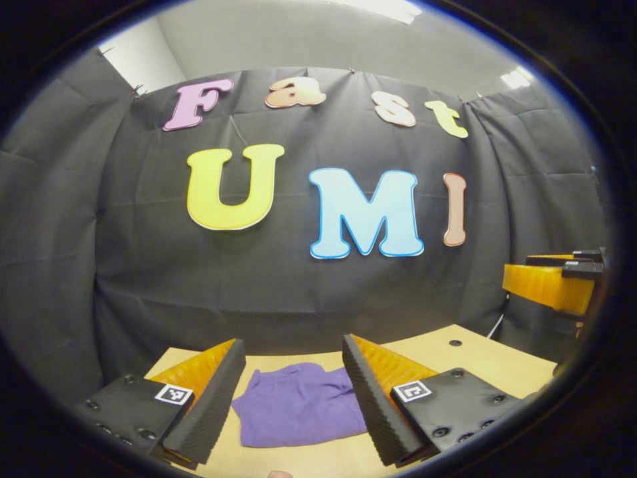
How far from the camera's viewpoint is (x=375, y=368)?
8.8 cm

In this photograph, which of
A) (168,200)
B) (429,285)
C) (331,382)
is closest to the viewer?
(331,382)

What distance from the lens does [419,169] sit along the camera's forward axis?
26.47 inches

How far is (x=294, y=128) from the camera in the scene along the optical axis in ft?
1.958

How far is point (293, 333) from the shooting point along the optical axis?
63.1 centimetres

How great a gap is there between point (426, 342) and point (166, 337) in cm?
99.4

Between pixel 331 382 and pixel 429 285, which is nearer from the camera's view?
pixel 331 382

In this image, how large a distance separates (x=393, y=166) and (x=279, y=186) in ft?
1.289

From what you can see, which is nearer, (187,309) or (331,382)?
(331,382)

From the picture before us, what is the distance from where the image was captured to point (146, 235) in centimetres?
54.8

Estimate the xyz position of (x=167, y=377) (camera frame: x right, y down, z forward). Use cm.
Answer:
(-6.9, 7.6, 6.0)

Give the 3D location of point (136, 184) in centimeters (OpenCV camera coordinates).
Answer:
(-65.1, -23.9, 53.6)

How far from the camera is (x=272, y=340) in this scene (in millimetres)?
622

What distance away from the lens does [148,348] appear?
1.821 ft

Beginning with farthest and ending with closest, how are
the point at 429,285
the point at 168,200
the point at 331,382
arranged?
the point at 429,285, the point at 168,200, the point at 331,382

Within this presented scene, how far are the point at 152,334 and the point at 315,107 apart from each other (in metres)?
1.138

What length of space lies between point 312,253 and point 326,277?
97 mm

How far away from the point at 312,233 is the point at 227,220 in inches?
10.15

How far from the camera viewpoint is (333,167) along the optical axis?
62.3cm

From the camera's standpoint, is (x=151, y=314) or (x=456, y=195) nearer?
(x=151, y=314)

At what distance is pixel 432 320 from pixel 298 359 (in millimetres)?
549

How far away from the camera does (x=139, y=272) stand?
544mm

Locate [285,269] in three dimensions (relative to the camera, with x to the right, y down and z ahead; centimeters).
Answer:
(-9.6, 10.3, 61.1)
